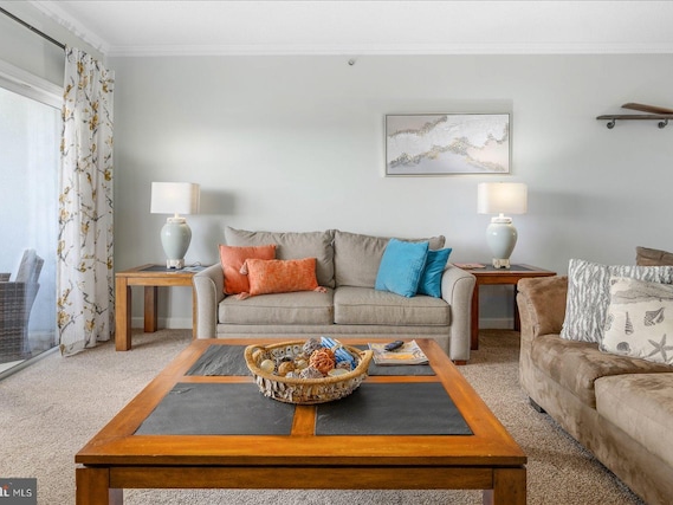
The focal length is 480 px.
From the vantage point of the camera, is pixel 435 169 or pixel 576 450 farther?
pixel 435 169

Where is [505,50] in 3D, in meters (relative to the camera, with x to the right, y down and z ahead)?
(1.45, -1.74, 4.14)

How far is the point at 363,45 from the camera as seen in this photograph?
412 centimetres

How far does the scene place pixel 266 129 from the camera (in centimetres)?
421

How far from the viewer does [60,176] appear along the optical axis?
3497 mm

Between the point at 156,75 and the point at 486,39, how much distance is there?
9.30 ft

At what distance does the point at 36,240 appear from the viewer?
337 centimetres

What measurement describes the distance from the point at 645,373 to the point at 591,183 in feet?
9.02

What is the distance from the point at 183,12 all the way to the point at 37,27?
0.97 m

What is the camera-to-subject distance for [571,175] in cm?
421

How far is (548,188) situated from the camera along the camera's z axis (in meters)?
4.22

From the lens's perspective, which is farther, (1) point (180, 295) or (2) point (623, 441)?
(1) point (180, 295)

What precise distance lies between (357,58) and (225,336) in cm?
261

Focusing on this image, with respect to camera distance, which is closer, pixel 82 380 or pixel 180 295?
pixel 82 380

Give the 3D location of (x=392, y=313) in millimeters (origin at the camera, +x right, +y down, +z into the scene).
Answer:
(374, 414, 3235)

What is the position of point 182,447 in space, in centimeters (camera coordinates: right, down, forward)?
(-39, 49, 121)

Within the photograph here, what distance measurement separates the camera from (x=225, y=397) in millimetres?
1553

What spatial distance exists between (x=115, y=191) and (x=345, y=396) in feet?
11.5

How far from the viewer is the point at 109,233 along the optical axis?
13.0 ft

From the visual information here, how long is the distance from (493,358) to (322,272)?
1422 millimetres

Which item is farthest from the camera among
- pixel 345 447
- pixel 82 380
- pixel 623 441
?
pixel 82 380

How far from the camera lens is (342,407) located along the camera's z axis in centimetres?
148

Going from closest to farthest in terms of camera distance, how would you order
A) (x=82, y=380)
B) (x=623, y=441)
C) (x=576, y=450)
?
(x=623, y=441) < (x=576, y=450) < (x=82, y=380)
